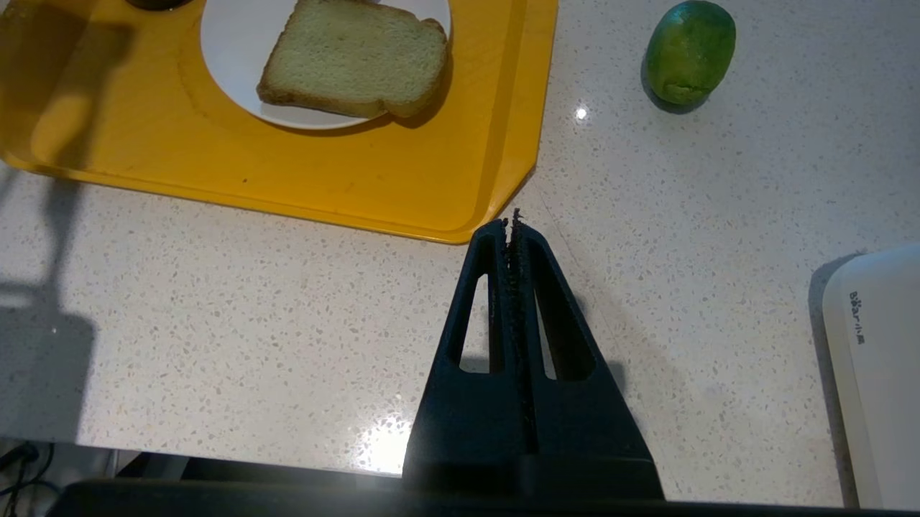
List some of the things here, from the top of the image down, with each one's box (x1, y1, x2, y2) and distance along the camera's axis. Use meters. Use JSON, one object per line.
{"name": "yellow tray", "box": [0, 0, 557, 243], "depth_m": 0.367}
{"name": "bread slice", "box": [257, 0, 447, 118], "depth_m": 0.345}
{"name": "white plate", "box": [201, 0, 451, 129], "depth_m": 0.353}
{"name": "green mango", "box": [645, 0, 736, 105], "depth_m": 0.336}
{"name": "white appliance", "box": [823, 243, 920, 511], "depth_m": 0.282}

